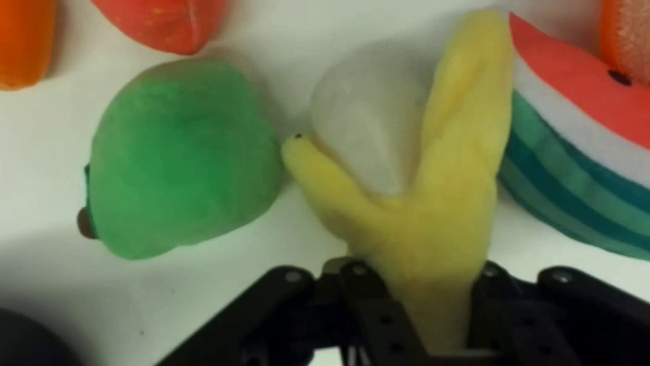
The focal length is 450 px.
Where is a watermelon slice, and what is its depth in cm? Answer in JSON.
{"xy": [608, 146], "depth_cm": 13.1}
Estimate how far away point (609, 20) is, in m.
0.139
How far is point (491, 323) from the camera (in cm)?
10.6
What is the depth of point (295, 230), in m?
0.194
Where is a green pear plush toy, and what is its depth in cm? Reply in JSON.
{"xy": [184, 158], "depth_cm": 13.3}
